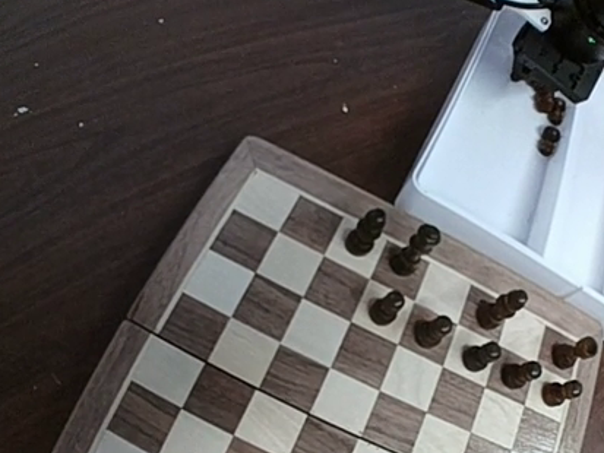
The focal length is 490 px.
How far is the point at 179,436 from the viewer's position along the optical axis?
23.4 cm

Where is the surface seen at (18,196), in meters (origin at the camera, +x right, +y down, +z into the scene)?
(-0.196, -0.025, 0.305)

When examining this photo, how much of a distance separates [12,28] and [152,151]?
0.678 ft

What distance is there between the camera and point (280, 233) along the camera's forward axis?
29.5 cm

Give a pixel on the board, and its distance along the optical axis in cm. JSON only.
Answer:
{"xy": [302, 425], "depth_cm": 24.6}

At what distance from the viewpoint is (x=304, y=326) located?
0.890 ft

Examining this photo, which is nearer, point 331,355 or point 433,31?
point 331,355

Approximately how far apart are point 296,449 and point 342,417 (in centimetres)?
3.1

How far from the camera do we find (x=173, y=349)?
0.25 metres

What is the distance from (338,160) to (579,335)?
214 mm

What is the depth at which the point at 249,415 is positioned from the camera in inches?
9.62

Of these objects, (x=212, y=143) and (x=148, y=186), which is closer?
(x=148, y=186)

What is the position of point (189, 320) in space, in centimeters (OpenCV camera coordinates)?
(-6.2, 5.0, 26.2)

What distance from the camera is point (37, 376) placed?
257 millimetres

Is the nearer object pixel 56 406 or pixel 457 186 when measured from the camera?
pixel 56 406

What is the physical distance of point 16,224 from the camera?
0.971 ft

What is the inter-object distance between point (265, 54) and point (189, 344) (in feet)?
0.81

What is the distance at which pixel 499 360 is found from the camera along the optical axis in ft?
0.92
